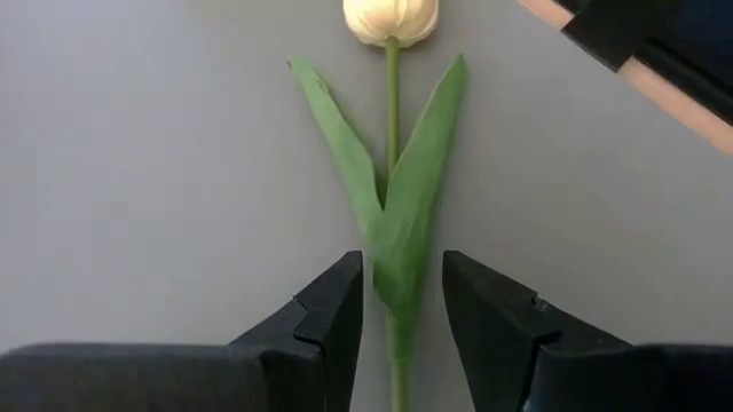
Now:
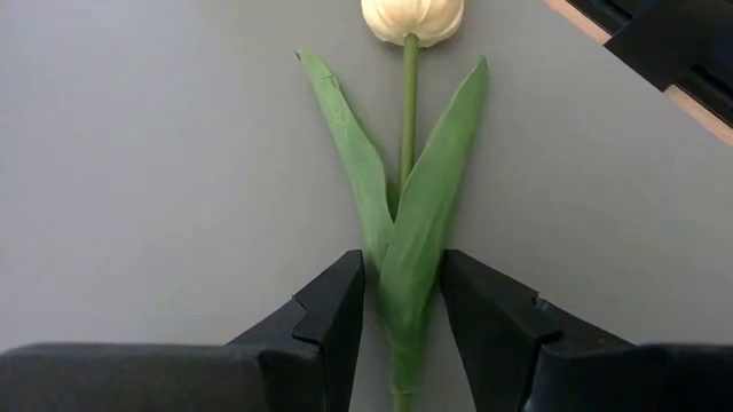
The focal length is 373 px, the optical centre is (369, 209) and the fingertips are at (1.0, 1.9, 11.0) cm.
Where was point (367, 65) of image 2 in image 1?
[352, 68]
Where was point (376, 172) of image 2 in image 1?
[365, 167]
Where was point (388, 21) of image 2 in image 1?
[369, 26]
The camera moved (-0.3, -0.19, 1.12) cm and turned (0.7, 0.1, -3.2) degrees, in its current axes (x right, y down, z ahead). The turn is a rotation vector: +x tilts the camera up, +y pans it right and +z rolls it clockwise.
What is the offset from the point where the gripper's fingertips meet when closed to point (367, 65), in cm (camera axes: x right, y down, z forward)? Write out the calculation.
Same point in image 1: (352, 68)
Lens distortion: small
With the camera's turn undone = (352, 68) rotated by (-0.7, -0.1, 3.2) degrees = (359, 72)
Shift in x = 359 − 367 = -8 px, too small to triangulate
Estimated depth ≈ 12.7 cm
Right of the camera = (x − centre x) × depth ÷ focal length = (367 − 369) × 12.7 ÷ 373 = -0.1 cm
Down from the camera = (y − centre y) × depth ÷ focal length = (65 − 209) × 12.7 ÷ 373 = -4.9 cm
From the fingertips = (right, down, depth) − fingertips = (-0.1, -4.9, 12.7) − (1.0, 1.9, 11.0) = (-1.1, -6.8, 1.7) cm
If I closed now, would that point be between the fingertips? no
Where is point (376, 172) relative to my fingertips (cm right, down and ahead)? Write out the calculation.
Same point in image 1: (365, 167)
Lens distortion: small
With the camera's turn undone = (365, 167) rotated by (-0.7, -0.1, 3.2) degrees = (367, 171)
Shift in x = 367 − 376 = -9 px, too small to triangulate
Estimated depth ≈ 10.8 cm
Right of the camera = (x − centre x) × depth ÷ focal length = (376 − 369) × 10.8 ÷ 373 = 0.2 cm
Down from the camera = (y − centre y) × depth ÷ focal length = (172 − 209) × 10.8 ÷ 373 = -1.1 cm
From the fingertips = (right, down, depth) − fingertips = (0.2, -1.1, 10.8) − (1.0, 1.9, 11.0) = (-0.8, -3.0, -0.2) cm
If I closed now, would that point be between the fingertips? no
